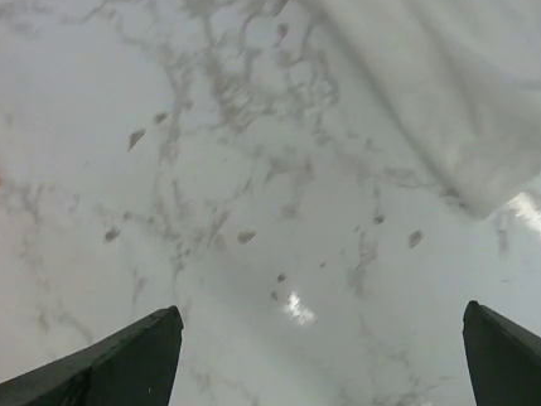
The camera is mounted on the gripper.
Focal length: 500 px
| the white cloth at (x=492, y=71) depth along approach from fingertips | 6.8 in |
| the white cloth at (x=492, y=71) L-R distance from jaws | right: 3.7 in |
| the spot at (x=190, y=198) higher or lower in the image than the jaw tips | higher |
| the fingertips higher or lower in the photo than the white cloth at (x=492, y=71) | lower |
